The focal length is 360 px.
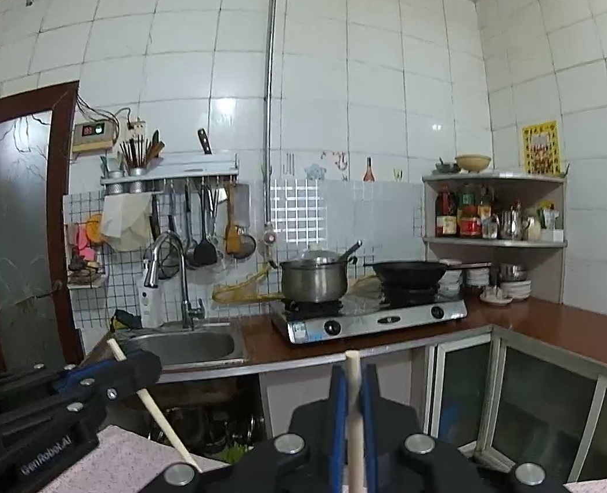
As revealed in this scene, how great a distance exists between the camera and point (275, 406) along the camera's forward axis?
1054 millimetres

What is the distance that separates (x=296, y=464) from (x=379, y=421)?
2.5cm

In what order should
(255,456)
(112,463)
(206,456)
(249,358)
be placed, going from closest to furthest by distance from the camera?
(255,456) < (112,463) < (249,358) < (206,456)

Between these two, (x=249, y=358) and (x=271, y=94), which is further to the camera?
(x=271, y=94)

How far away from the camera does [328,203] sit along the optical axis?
1661 mm

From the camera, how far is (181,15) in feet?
4.65

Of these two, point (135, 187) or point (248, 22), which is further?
point (248, 22)

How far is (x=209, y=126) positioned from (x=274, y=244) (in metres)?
0.61

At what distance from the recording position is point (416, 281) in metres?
1.35

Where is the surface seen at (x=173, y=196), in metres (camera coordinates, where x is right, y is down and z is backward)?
(-0.550, -0.215, -1.436)

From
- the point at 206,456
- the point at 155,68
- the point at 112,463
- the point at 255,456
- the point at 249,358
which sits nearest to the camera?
the point at 255,456

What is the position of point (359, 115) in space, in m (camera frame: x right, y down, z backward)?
(0.262, -0.656, -1.685)

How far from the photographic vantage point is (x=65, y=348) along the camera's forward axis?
137.0 cm

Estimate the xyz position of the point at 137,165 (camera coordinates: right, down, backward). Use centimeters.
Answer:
(-68.9, -34.3, -134.4)

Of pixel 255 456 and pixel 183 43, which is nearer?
pixel 255 456

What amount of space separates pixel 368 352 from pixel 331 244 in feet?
2.23

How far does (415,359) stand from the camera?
4.003 ft

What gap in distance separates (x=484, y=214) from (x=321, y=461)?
5.861 feet

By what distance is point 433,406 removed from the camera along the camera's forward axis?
47.25 inches

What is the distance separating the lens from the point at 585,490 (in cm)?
32.6

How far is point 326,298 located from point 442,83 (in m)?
1.44

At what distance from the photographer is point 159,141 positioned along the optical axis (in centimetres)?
136.6

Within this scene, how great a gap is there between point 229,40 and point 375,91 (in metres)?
0.78
